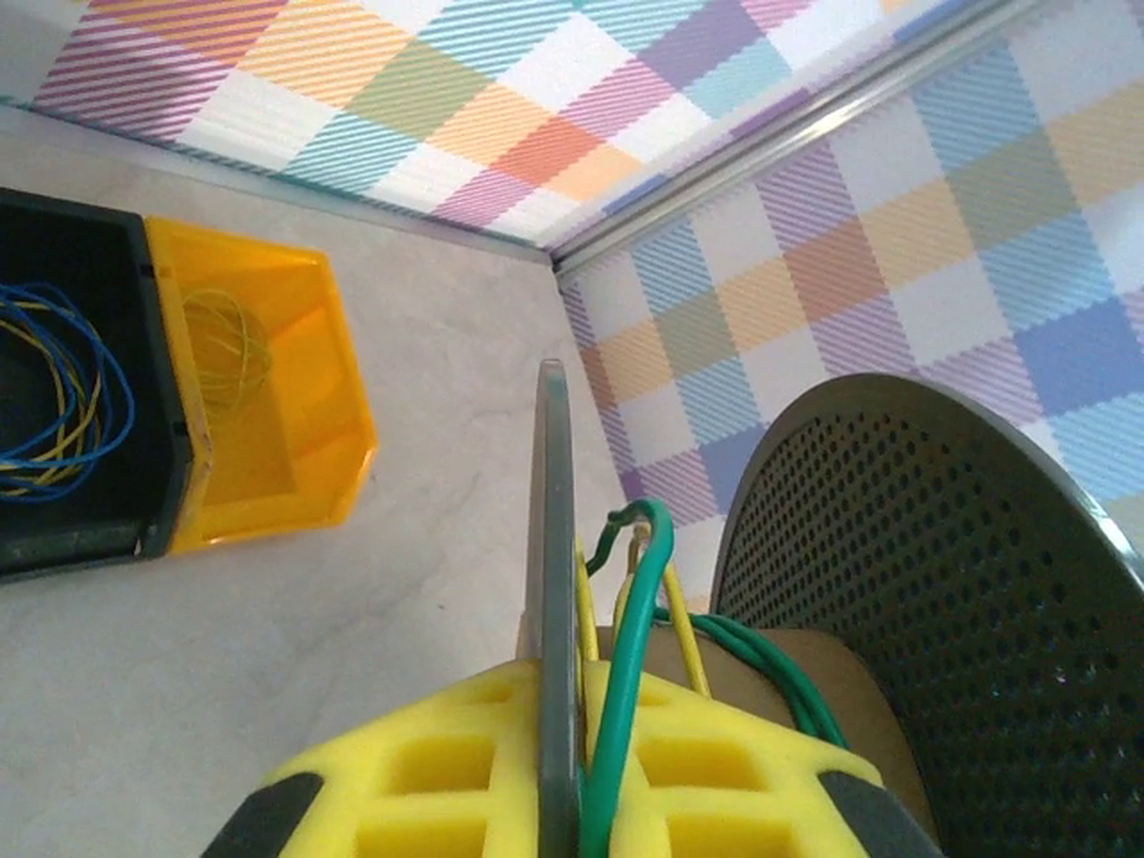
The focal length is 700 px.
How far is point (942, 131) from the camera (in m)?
0.709
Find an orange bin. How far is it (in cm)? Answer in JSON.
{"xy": [283, 460], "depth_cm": 48.6}
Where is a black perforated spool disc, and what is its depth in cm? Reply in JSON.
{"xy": [900, 522], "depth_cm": 12.4}
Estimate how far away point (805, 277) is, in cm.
79.2
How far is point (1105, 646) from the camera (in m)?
0.084
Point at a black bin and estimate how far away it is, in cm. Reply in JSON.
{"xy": [77, 249], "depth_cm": 36.7}
